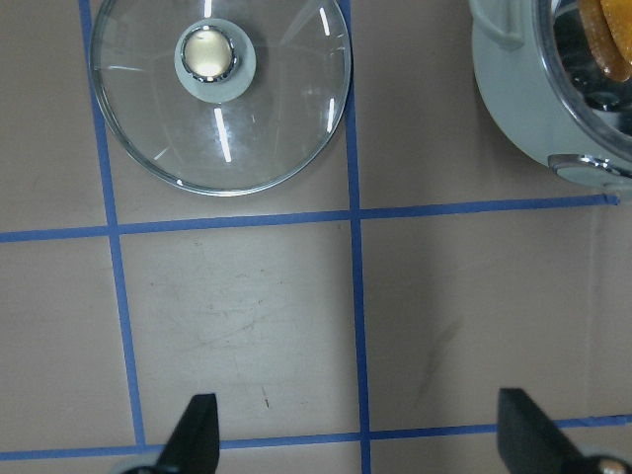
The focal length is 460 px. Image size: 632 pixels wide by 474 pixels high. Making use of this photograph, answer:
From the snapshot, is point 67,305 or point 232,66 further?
point 67,305

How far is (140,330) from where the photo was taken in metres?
0.47

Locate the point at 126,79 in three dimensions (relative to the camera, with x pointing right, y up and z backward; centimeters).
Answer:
(-18.3, 14.8, -43.2)

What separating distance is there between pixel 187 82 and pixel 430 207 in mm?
253

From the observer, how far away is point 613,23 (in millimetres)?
375

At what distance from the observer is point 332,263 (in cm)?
46.0

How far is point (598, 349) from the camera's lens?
47.6 centimetres

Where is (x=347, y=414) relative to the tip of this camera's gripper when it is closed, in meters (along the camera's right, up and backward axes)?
(0.017, -0.131, -0.326)

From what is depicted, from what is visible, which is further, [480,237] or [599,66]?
[480,237]

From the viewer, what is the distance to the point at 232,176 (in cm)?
44.6

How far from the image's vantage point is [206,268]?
0.46 metres

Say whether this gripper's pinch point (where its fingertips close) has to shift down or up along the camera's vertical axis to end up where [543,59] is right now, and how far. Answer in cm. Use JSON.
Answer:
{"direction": "up", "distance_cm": 17.6}

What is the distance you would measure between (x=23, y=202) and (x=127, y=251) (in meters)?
0.11

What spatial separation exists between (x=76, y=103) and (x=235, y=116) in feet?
0.50

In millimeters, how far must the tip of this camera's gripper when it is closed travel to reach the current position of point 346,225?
302

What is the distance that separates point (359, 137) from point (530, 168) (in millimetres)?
170

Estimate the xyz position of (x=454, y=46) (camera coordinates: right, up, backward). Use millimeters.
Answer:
(126, 178, -428)

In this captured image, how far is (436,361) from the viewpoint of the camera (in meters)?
0.48

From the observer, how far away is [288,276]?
46.2cm

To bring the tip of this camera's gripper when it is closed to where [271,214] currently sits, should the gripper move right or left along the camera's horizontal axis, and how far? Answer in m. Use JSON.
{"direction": "left", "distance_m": 0.061}

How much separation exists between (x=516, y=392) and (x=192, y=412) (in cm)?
9.8

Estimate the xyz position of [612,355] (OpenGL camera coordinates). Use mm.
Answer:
(307, -126, -477)

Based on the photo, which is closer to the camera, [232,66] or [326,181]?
[232,66]

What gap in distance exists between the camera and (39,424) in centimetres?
48.6

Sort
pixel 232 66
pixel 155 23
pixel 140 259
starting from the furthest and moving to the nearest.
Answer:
pixel 140 259
pixel 155 23
pixel 232 66

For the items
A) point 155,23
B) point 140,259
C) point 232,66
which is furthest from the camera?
point 140,259

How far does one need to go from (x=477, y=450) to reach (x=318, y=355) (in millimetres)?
204
